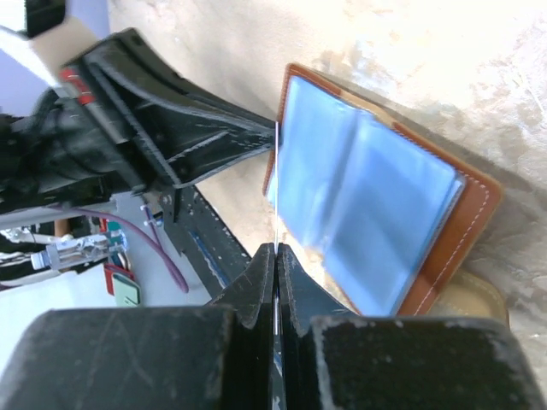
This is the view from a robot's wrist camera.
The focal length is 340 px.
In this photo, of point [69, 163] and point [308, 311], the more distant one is point [69, 163].
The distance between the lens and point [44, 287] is 2640 mm.
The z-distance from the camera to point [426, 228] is 141 mm.
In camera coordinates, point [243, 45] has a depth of 260 mm.
